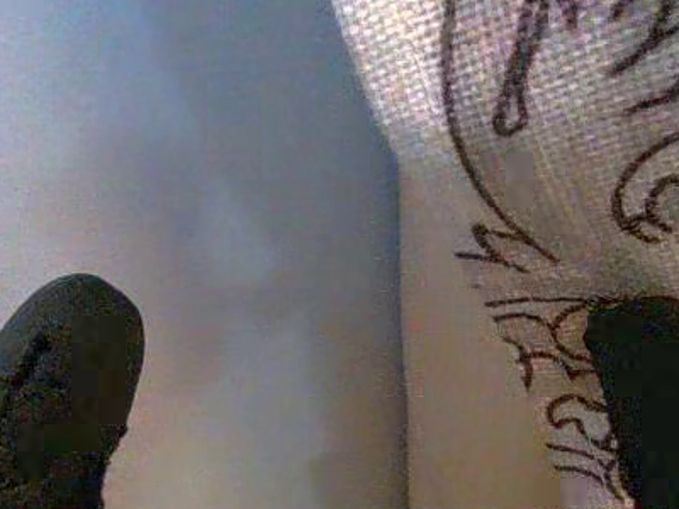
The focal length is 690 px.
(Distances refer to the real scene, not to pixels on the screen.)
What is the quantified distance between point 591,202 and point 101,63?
0.647 ft

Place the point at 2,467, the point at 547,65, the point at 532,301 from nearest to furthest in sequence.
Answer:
1. the point at 2,467
2. the point at 547,65
3. the point at 532,301

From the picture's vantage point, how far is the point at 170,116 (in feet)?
0.85

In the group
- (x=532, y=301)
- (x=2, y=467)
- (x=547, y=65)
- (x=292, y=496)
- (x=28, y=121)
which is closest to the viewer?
(x=2, y=467)

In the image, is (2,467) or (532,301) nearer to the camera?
(2,467)

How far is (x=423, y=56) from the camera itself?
8.4 centimetres

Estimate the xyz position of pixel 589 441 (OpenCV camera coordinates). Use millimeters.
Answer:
(44, 33, 124)

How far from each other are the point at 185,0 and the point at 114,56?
1.25 inches

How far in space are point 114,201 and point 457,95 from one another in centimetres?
21.7

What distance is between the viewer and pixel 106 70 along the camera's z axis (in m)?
0.24

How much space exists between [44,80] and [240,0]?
73 mm

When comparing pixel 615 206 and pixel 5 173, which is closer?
pixel 615 206

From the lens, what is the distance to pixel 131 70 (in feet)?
0.80

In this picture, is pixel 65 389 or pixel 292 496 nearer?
pixel 65 389

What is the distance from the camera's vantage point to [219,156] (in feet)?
0.91

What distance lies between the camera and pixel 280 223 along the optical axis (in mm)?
312

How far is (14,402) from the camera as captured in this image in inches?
2.71

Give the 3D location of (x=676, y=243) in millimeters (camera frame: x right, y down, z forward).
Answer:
(45, -1, 94)

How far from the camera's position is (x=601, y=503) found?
12.7 centimetres

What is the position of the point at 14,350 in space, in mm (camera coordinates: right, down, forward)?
(-36, 11, 76)

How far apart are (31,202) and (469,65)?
225 mm

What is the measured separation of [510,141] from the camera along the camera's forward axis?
0.09 m
